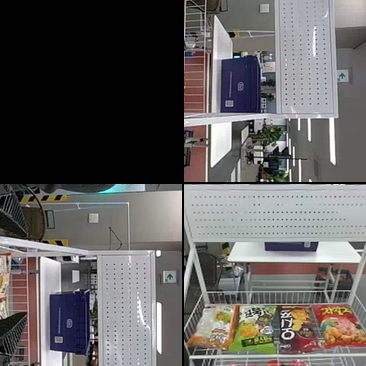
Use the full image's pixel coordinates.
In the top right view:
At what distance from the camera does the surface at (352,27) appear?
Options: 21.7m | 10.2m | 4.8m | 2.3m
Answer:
2.3m
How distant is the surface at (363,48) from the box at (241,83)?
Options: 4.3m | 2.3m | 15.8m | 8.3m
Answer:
2.3m
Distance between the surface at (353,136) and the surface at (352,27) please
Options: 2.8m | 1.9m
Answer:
1.9m
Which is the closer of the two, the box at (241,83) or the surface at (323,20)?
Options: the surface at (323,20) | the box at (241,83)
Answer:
the surface at (323,20)
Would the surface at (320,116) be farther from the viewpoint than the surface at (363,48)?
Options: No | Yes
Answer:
No
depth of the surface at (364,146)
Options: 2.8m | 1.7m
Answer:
2.8m
